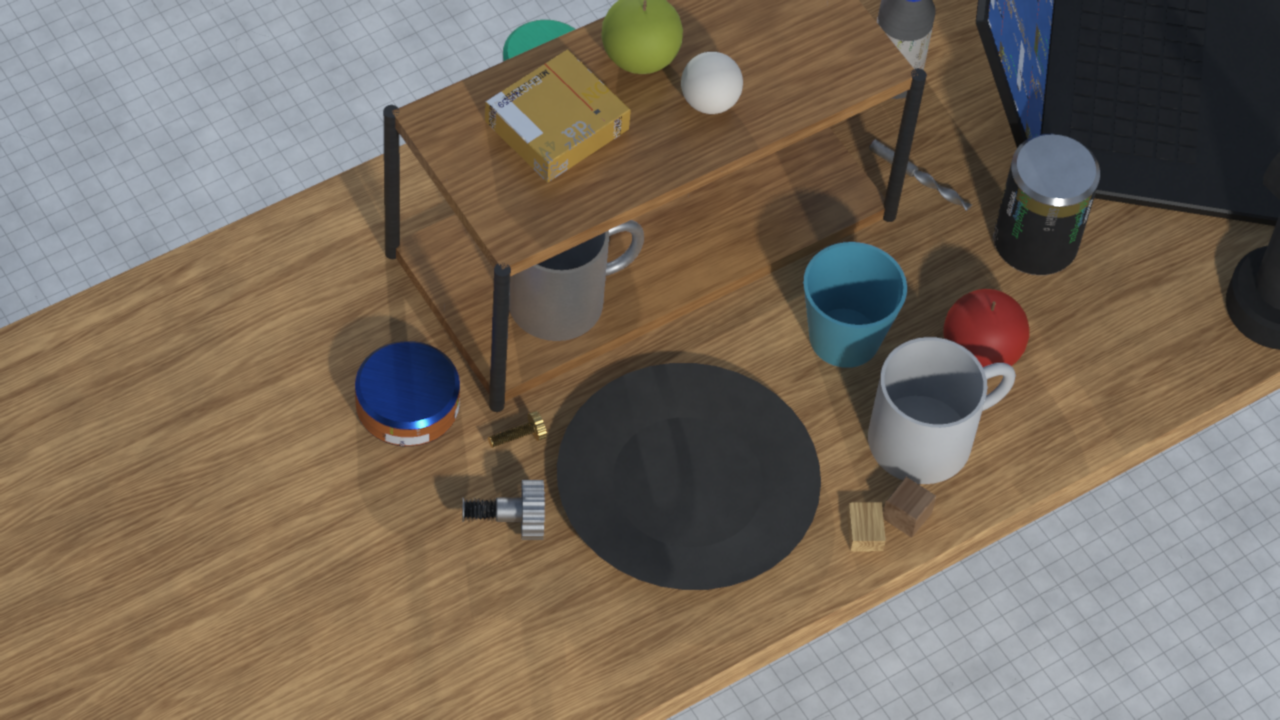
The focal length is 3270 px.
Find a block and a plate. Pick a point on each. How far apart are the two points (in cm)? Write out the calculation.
Block: at (866, 526), depth: about 262.1 cm
Plate: at (688, 476), depth: about 265.1 cm
Difference across the image: about 14.7 cm
Depth difference = 265.1 - 262.1 = 3.0 cm
Straight-line distance = sqrt(difference across the image^2 + depth difference^2) = sqrt(14.7^2 + 3.0^2) = 15.0 cm
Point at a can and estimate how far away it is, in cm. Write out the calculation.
Position in the image: (1046, 204)
Edges: (1026, 273), (1065, 136)
Size in the image = sqrt((1065 - 1026)^2 + (273 - 136)^2) = 142 px
True size: about 12.4 cm
Distance = focal length * true size / size in the image = 3270 * 12.4 / 142 = 285.5 cm
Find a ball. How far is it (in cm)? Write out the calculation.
Position in the image: (711, 82)
Edges: (681, 83), (742, 83)
Size in the image = 742 - 681 = 61 px
True size: about 4.8 cm
Distance = focal length * true size / size in the image = 3270 * 4.8 / 61 = 257.3 cm
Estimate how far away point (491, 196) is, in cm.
255.3
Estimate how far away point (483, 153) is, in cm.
257.5
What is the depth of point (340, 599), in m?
2.58
